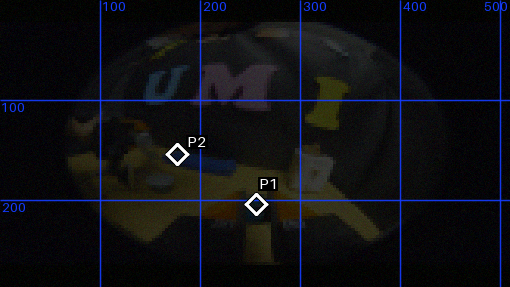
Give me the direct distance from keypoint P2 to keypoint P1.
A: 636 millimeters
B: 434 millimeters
A
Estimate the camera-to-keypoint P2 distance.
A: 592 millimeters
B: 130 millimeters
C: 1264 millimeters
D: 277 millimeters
A
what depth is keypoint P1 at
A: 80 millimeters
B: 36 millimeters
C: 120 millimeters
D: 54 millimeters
C
